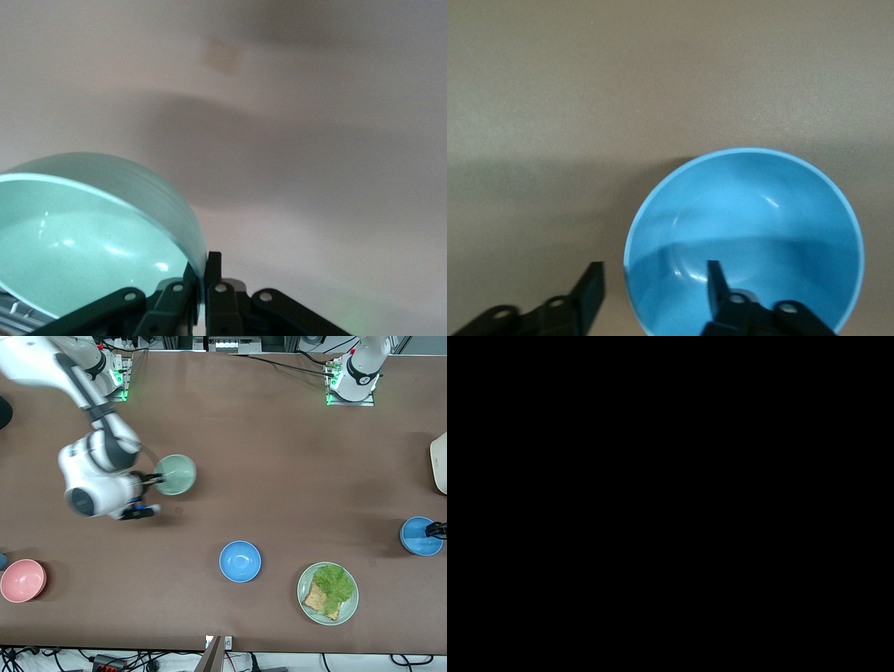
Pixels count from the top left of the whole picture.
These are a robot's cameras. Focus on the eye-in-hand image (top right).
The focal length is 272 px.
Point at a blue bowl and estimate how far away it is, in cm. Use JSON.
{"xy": [744, 242], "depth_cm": 19.8}
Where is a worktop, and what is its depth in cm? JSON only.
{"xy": [587, 105], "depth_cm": 19.3}
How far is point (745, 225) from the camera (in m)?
0.197
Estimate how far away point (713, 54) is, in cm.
19.0
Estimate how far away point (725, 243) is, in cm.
19.7
